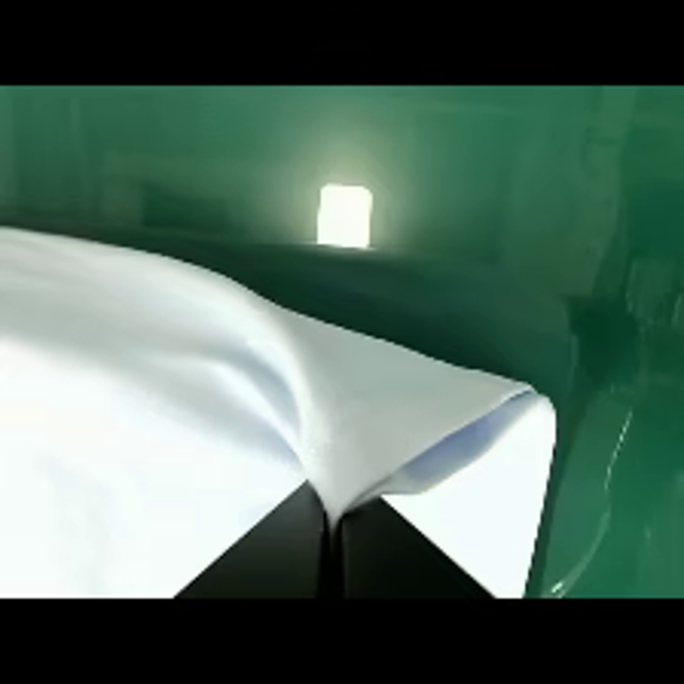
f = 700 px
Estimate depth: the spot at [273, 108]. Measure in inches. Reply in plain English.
The z-distance from the camera to the spot at [273, 108] is 10.4 inches.

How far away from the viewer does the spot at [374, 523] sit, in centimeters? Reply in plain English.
The range from the camera to the spot at [374, 523] is 13.4 centimeters.

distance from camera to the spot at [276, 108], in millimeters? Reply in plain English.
The range from the camera to the spot at [276, 108] is 264 millimeters.

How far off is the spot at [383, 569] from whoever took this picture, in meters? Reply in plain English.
The distance from the camera to the spot at [383, 569] is 0.115 meters.

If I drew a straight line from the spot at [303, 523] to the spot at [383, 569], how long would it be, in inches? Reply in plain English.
The estimated distance from the spot at [383, 569] to the spot at [303, 523] is 0.8 inches.

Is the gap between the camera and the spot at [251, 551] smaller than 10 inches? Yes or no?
yes

